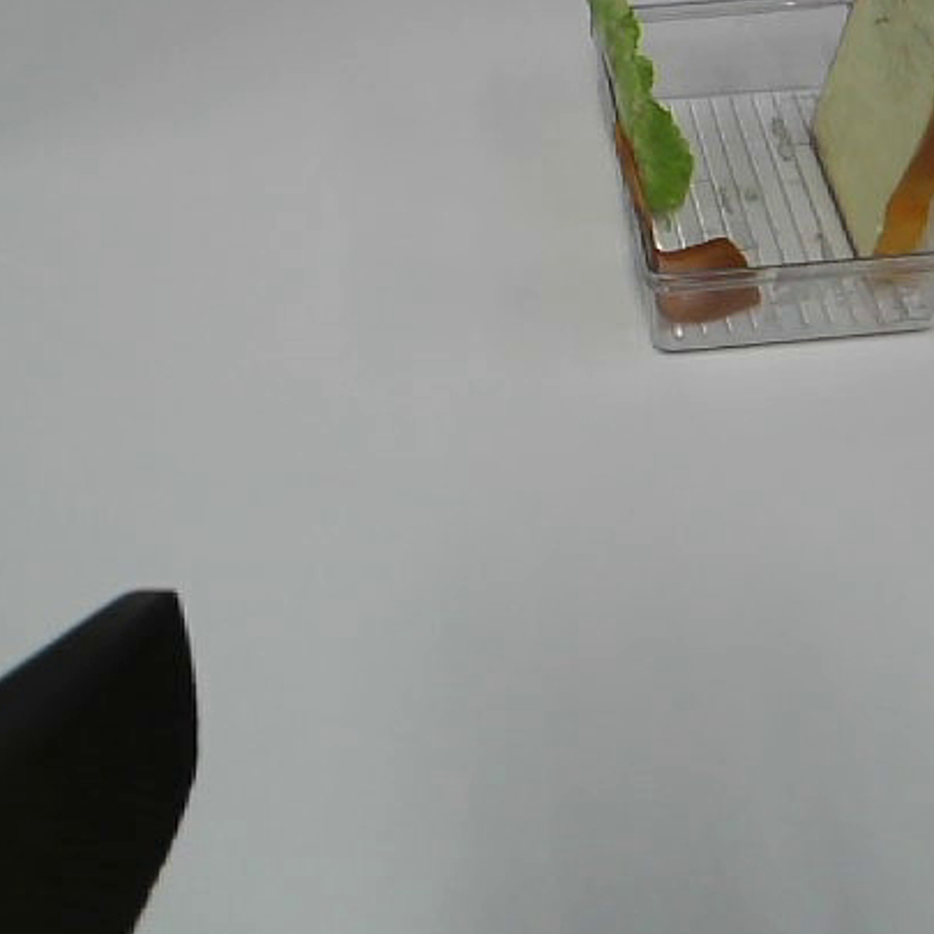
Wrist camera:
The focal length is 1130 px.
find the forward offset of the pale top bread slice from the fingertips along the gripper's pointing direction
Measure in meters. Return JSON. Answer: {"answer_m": 0.359}
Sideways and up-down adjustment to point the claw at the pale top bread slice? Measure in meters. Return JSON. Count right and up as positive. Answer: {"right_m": 0.140, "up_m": 0.032}
